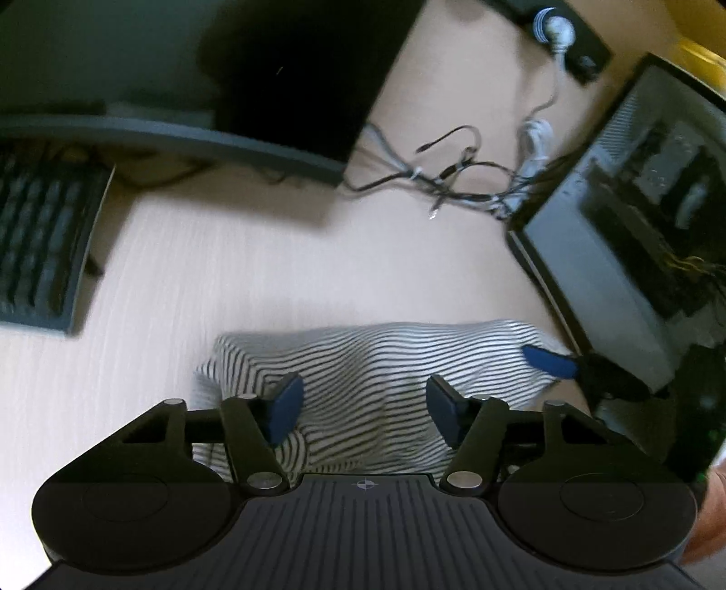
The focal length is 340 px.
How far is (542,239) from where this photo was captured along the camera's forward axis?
17.45 inches

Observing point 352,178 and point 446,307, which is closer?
point 446,307

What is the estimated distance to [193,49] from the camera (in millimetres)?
134

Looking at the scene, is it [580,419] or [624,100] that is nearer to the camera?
[580,419]

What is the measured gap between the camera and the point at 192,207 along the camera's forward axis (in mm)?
270

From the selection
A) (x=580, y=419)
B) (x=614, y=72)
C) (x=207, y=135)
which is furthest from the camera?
(x=614, y=72)

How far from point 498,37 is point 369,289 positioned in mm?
357

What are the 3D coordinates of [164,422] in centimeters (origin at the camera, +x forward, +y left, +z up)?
(8.0, 5.5, -3.5)

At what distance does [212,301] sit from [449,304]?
0.226 metres

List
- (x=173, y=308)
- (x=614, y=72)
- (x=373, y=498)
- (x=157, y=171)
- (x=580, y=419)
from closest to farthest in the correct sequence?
(x=373, y=498) → (x=580, y=419) → (x=173, y=308) → (x=157, y=171) → (x=614, y=72)

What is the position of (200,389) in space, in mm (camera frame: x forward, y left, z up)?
(174, 90, -52)

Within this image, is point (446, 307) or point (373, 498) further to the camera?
point (446, 307)

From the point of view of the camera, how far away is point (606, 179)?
34.7 centimetres

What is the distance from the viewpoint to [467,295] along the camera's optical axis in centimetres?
36.6

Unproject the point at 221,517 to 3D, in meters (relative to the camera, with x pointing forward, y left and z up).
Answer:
(0.048, 0.025, -0.039)

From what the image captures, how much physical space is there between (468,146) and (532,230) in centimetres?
15.8

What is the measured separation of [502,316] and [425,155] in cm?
23.5

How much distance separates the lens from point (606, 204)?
0.348 metres

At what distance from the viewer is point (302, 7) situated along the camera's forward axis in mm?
132

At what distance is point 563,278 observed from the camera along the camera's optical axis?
1.333 feet

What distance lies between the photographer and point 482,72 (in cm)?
35.3

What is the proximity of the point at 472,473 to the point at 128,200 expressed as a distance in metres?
0.311

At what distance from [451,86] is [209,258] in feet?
1.148
